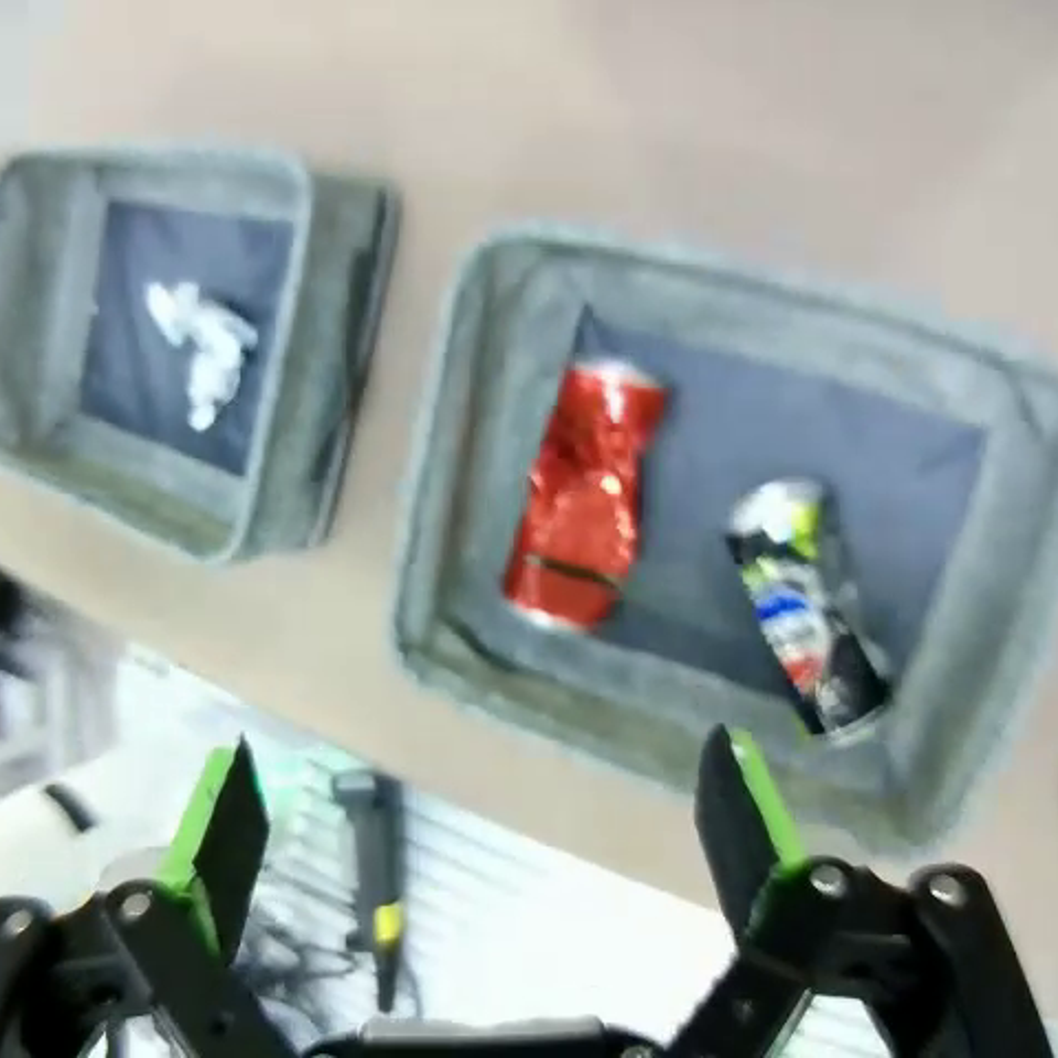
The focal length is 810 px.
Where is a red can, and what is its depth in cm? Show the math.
Position in the image: (580, 527)
Opposite edges: (556, 624), (620, 363)
Apparent span = sqrt((620 - 556)^2 + (624 - 363)^2) = 269 px
Physical span: about 12.4 cm
Distance from the camera = focal length * physical span / apparent span = 810 * 12.4 / 269 = 37.3 cm
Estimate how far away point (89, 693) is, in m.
2.043
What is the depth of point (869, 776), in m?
0.343
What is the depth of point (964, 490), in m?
0.307
